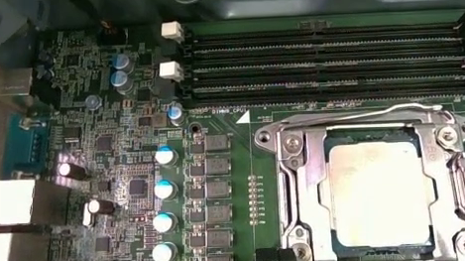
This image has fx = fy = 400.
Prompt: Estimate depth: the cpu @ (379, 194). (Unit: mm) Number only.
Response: 166

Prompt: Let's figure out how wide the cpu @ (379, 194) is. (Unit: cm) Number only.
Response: 4.5

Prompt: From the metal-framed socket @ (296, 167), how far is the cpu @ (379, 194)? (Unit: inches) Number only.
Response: 1.4

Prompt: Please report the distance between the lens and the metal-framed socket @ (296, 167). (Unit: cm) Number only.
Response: 17.4

